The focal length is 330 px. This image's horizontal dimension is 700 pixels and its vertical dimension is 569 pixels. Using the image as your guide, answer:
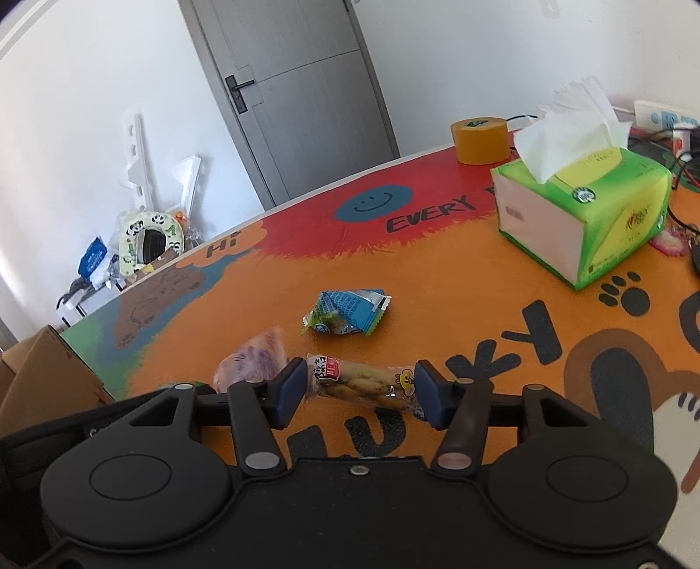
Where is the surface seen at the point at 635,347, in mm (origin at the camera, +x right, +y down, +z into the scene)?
(158, 33, 135)

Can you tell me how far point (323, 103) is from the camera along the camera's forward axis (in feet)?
5.233

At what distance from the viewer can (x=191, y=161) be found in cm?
147.0

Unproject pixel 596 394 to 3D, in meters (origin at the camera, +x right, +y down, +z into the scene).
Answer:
(0.120, 0.054, 0.127)

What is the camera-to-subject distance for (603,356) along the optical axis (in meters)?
0.141

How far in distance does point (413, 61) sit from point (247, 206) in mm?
1190

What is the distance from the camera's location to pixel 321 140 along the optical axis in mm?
1704

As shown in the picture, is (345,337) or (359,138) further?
(359,138)

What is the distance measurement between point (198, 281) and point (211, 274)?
19mm

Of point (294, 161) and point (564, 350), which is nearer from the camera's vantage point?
point (564, 350)

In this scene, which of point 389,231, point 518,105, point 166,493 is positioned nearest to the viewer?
point 166,493

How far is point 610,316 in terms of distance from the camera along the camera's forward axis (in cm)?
15.7

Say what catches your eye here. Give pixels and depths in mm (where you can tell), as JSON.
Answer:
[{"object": "power strip", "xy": [665, 120]}, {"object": "tan snack", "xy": [360, 383], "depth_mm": 133}, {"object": "yellow tape roll", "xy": [479, 140], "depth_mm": 368}, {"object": "green tissue box", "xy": [586, 210], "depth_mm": 148}, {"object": "pink-purple packet", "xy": [251, 363], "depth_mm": 178}, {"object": "blue-green packet", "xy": [347, 310], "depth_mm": 207}]

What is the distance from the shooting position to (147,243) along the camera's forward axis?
142.4 centimetres

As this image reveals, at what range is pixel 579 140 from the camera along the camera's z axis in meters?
0.171

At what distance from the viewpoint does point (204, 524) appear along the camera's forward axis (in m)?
0.037

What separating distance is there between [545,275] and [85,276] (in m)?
2.234

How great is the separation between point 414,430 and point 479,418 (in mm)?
87
